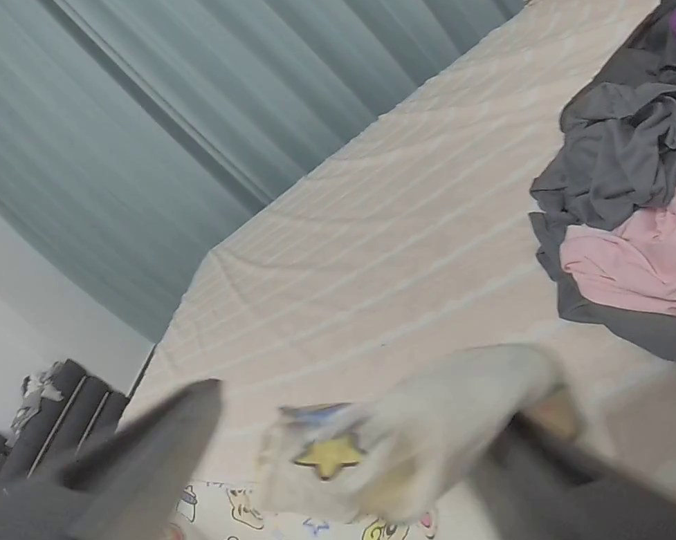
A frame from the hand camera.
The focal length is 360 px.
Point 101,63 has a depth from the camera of 1.176m.
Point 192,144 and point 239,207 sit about 0.363m from each other.
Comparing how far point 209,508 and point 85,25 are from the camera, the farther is point 85,25.
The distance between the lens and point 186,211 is 1.661m.
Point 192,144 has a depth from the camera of 1.419m.
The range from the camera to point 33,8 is 0.987m.
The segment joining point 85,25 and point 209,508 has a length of 1.721m.
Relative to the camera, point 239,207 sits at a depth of 1.619m.
